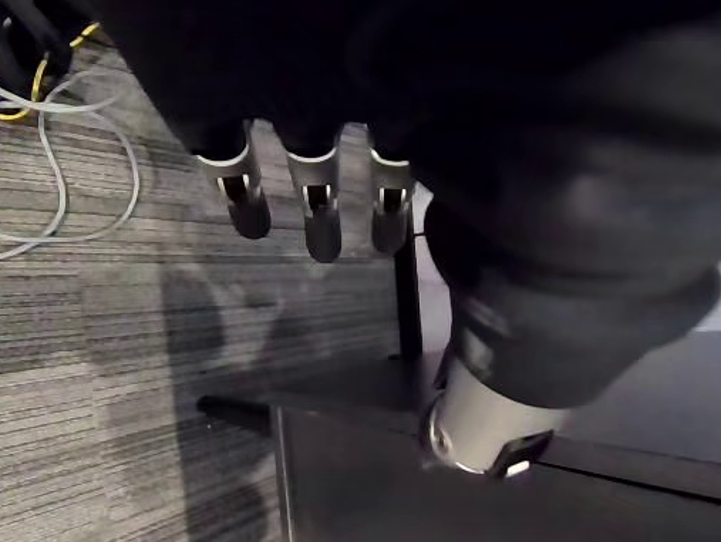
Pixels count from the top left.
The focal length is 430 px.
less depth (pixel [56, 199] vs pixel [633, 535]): pixel [633, 535]
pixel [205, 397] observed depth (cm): 55.8
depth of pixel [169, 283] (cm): 55.9
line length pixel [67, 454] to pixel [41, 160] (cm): 32.2
